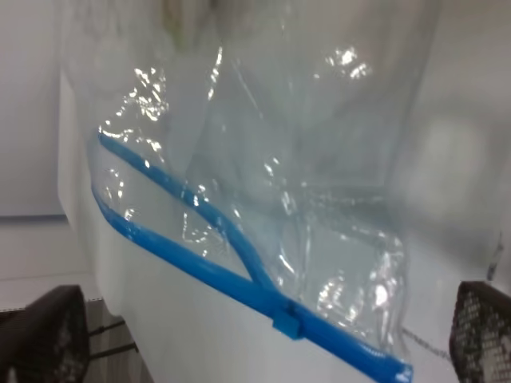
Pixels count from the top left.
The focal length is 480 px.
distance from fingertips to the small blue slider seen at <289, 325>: 1.5 inches
